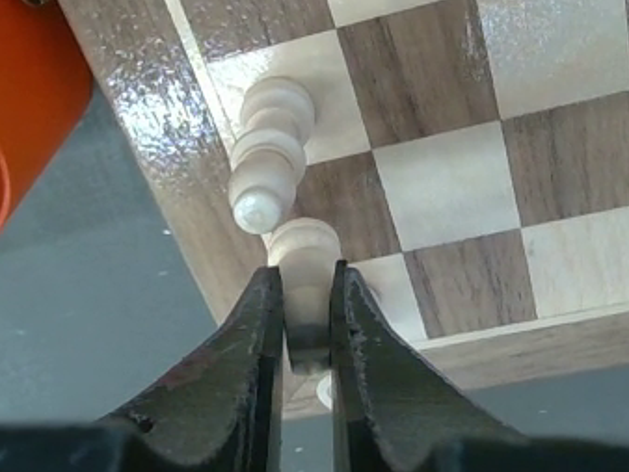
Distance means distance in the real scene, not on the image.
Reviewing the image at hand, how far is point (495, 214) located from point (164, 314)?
113 millimetres

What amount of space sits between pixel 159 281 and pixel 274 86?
9.4 cm

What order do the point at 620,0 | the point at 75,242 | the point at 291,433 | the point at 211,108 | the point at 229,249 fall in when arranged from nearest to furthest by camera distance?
the point at 620,0 < the point at 211,108 < the point at 229,249 < the point at 75,242 < the point at 291,433

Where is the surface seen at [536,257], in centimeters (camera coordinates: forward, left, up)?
(18.3, -5.6, -0.5)

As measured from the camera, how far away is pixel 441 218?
0.585ft

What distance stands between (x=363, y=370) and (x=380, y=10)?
85 millimetres

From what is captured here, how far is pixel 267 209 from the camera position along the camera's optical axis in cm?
13.0

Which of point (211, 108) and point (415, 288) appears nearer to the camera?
point (211, 108)

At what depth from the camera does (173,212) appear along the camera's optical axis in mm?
183

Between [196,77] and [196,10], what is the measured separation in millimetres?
15

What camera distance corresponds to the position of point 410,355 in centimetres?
9.9

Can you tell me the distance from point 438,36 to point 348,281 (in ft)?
0.19

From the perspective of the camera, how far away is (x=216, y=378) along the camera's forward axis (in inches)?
3.57

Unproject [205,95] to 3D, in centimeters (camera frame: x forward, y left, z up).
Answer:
(16.3, 2.4, 3.2)

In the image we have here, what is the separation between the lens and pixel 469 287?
19.0cm

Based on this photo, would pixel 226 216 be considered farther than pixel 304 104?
Yes

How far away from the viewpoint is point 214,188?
0.18 metres

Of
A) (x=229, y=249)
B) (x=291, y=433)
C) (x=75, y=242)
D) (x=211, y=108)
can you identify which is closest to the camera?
(x=211, y=108)

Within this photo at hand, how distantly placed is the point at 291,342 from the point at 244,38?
0.07 meters

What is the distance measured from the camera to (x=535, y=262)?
18.5 centimetres

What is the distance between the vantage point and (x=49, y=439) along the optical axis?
35mm

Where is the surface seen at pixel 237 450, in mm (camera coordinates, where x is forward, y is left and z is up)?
(63, 6, -18)

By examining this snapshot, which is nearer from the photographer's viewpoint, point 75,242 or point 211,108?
point 211,108
